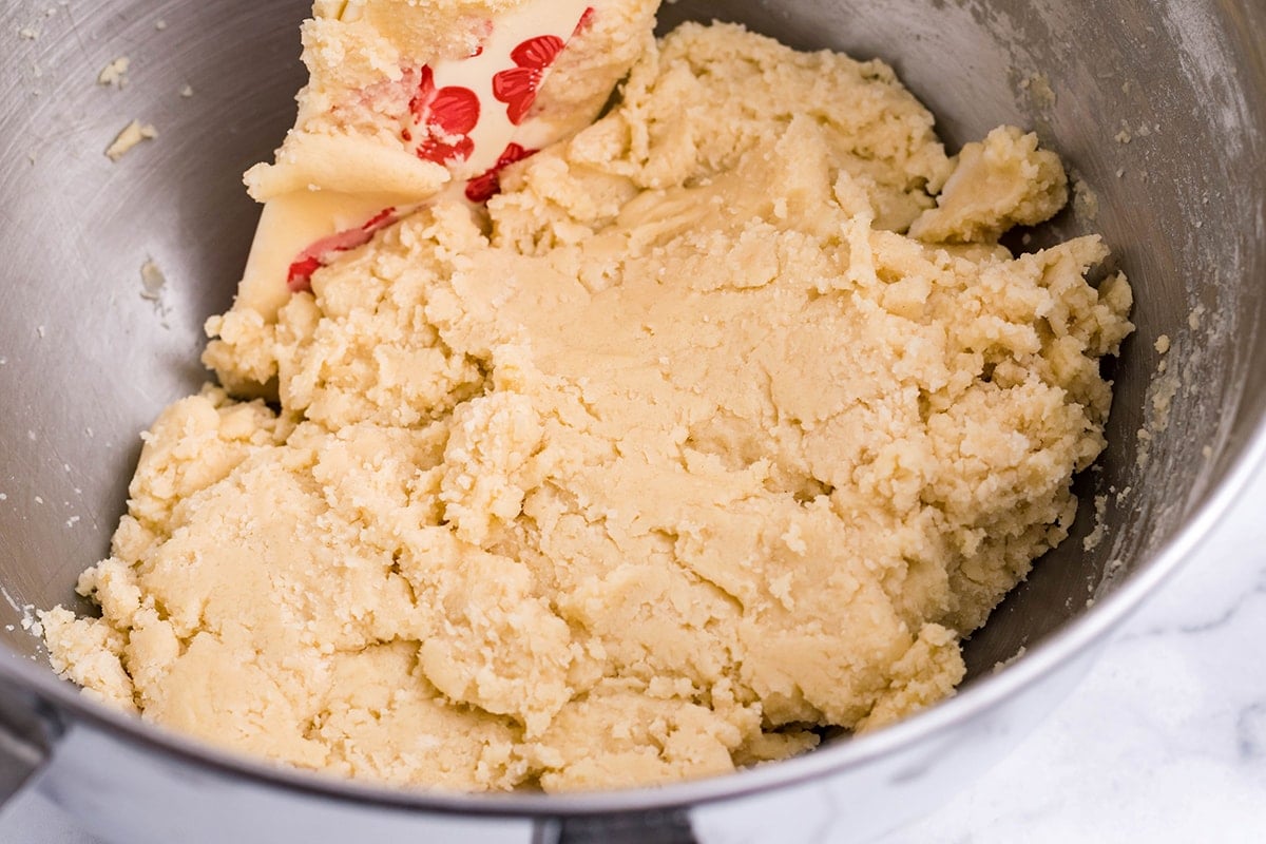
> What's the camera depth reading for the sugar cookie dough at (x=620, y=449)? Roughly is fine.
It's 29 centimeters away.
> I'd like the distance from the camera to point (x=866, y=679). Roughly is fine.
Close to 27 centimeters.
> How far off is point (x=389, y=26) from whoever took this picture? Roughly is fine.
29 centimeters.
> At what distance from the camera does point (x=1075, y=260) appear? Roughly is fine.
I'd say 29 centimeters.
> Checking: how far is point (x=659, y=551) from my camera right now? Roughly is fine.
Maybe 28 centimeters.
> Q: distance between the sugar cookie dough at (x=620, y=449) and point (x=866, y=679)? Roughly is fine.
~5 centimeters
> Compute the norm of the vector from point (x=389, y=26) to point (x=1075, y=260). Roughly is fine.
Best guess: 12 centimeters.
